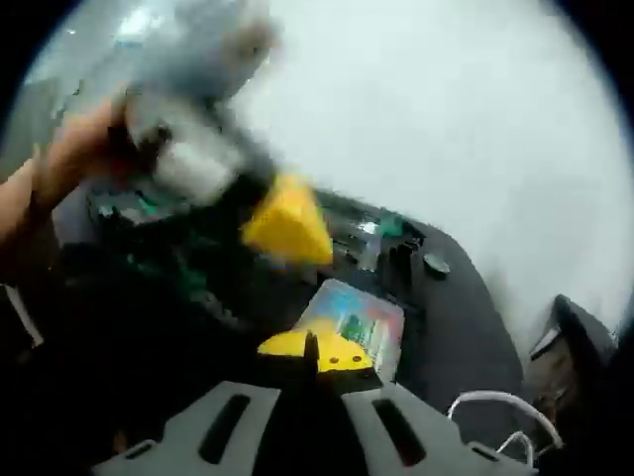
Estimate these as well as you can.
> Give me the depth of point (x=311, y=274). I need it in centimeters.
around 19.5 centimeters
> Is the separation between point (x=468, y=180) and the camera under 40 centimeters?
nope
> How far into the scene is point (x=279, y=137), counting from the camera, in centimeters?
around 67.5 centimeters
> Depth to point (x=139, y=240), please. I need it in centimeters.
around 16.3 centimeters
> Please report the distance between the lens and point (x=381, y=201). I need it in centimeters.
around 62.1 centimeters
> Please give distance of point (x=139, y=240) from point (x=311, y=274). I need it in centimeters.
around 18.7 centimeters
